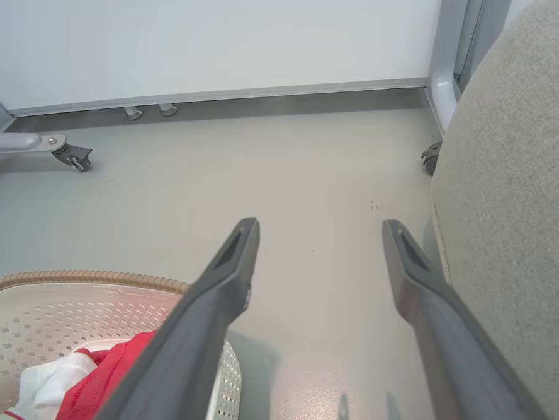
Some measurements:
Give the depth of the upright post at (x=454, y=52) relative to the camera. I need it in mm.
495 millimetres.

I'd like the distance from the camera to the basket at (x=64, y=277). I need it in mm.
325 millimetres.

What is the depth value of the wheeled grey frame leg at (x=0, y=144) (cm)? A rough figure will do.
64 centimetres.

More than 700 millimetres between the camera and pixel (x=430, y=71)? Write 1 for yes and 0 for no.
0

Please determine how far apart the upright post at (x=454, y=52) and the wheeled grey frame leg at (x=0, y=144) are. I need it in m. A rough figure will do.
0.88 metres.

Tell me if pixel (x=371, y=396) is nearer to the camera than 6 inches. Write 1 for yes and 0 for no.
0

